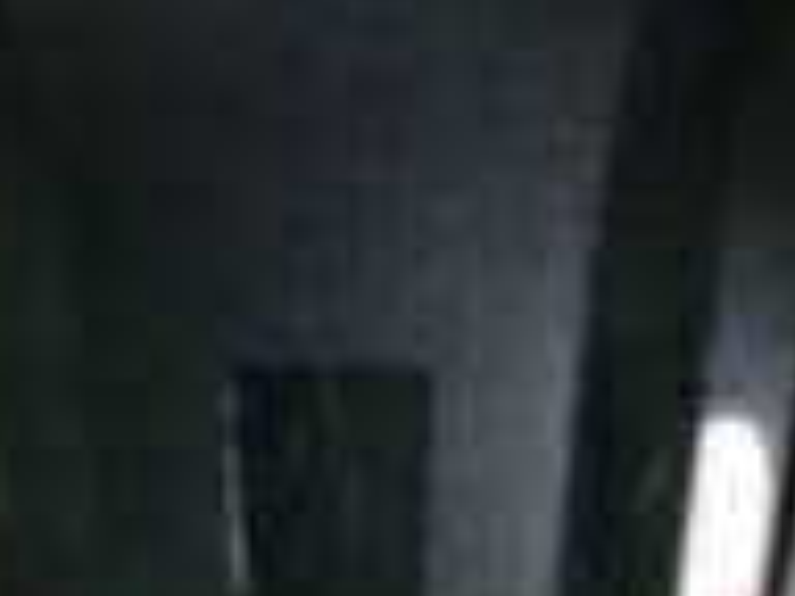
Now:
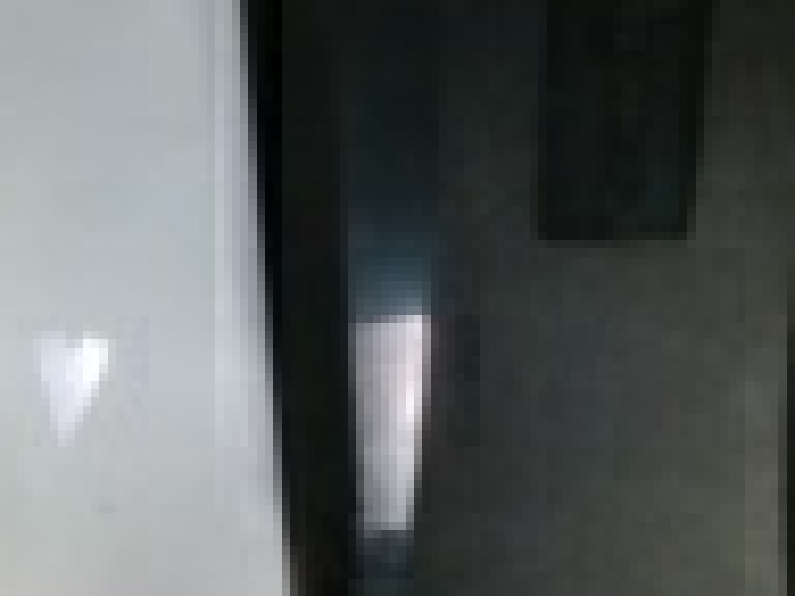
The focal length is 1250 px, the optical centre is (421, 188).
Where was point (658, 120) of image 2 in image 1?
[374, 556]
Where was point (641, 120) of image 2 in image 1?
[354, 556]
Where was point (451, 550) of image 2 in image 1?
out of view
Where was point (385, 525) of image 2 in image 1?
out of view
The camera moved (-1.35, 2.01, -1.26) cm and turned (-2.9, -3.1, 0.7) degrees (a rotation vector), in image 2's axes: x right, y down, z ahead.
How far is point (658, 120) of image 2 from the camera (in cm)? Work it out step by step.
In image 1: (374, 556)
Lens distortion: small
Corrected for the turn = (374, 556) rotated by (2.9, 3.1, -0.7) degrees = (446, 488)
Disparity in y = 488 − 120 = 368 px
Pixels from centre = 488 − 188 = 300 px
Depth = (focal length × move down − pixels from centre × move ahead) ÷ disparity = (1250 × 2.01 − 300 × (-1.26)) ÷ 368 = (2512.5 − (-378)) ÷ 368 = 2890.5 ÷ 368 = 7.9 cm
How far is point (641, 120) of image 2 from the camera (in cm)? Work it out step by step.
In image 1: (354, 556)
Lens distortion: small
Corrected for the turn = (354, 556) rotated by (2.9, 3.1, -0.7) degrees = (426, 488)
Disparity in y = 488 − 120 = 368 px
Pixels from centre = 488 − 188 = 300 px
Depth = (focal length × move down − pixels from centre × move ahead) ÷ disparity = (1250 × 2.01 − 300 × (-1.26)) ÷ 368 = (2512.5 − (-378)) ÷ 368 = 2890.5 ÷ 368 = 7.9 cm
